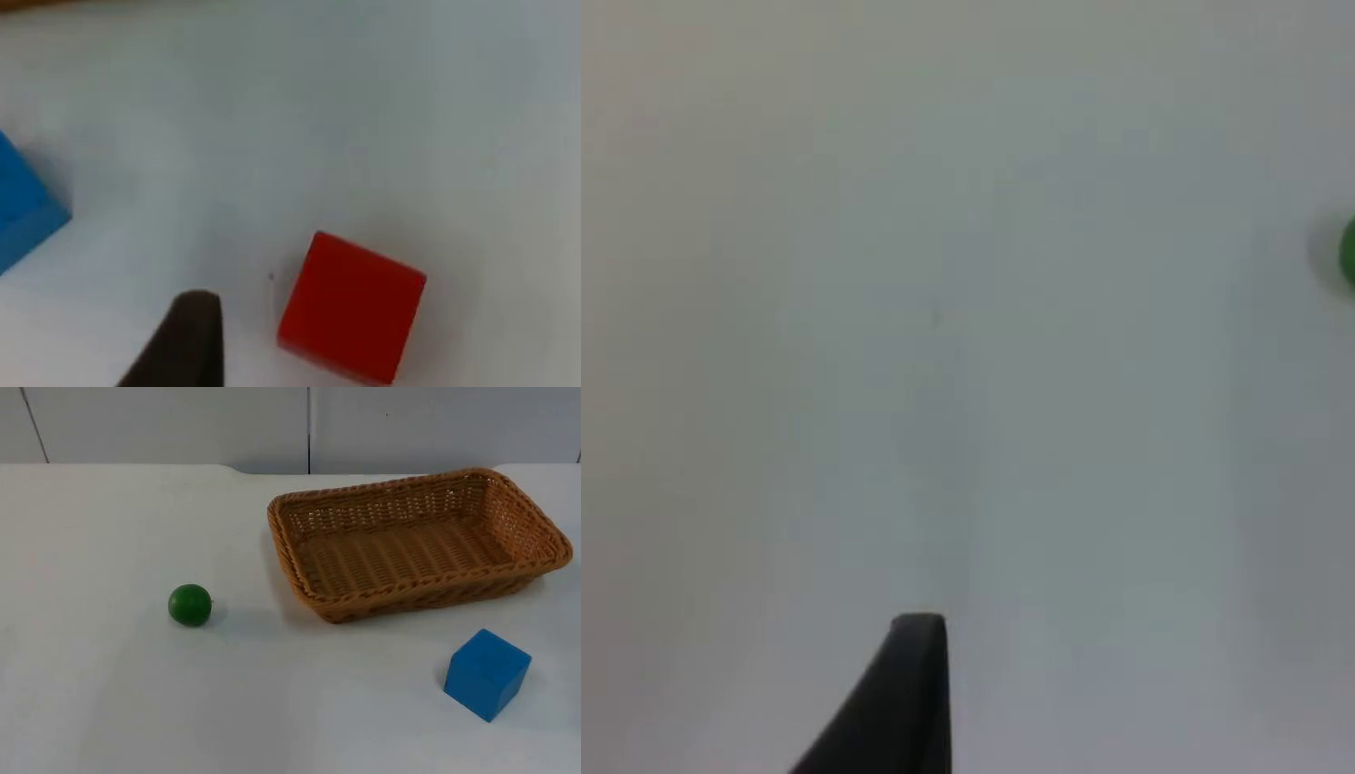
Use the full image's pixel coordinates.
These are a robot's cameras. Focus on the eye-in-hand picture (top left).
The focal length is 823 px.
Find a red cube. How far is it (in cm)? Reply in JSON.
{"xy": [354, 307], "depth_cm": 32.3}
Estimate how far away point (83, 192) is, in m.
0.399
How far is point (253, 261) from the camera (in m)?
0.385
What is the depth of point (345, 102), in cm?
41.3
